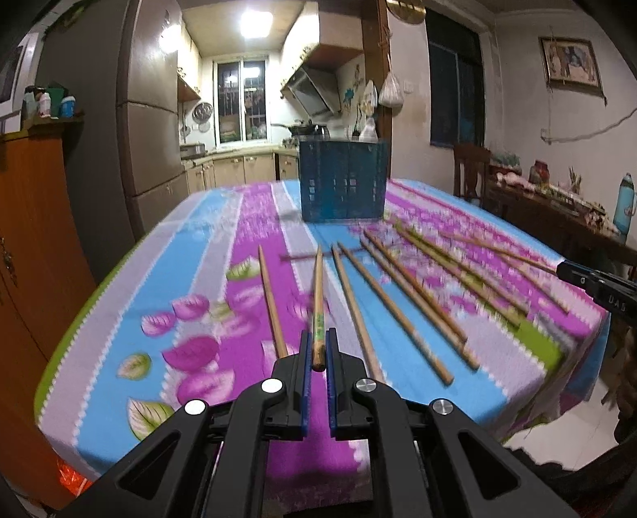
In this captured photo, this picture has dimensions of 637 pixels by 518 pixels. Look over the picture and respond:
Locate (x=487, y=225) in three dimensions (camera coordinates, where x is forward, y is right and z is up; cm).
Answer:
(44.6, 36.2, 7.7)

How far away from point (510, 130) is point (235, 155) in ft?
10.057

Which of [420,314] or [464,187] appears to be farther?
[464,187]

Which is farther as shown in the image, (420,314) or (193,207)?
(193,207)

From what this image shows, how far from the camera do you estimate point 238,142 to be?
3.216 meters

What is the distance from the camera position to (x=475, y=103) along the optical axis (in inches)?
66.00

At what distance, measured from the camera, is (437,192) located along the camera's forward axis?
698mm

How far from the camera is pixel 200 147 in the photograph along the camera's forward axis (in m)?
2.553

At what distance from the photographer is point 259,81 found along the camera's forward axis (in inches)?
114.69

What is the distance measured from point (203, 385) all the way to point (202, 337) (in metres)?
0.050

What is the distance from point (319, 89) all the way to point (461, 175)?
152.2cm

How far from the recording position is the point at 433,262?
0.296 meters

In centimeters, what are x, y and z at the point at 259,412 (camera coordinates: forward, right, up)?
(6.2, -1.7, -4.4)

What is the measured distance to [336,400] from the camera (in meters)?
0.072

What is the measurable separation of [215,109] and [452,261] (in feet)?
12.163

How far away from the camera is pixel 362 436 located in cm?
6.2

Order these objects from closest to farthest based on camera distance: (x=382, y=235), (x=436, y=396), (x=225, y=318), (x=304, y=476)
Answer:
(x=304, y=476), (x=436, y=396), (x=225, y=318), (x=382, y=235)

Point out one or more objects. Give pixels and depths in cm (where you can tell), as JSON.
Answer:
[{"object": "green-printed handle", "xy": [318, 294]}, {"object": "blue slotted holder", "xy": [342, 182], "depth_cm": 38.8}]
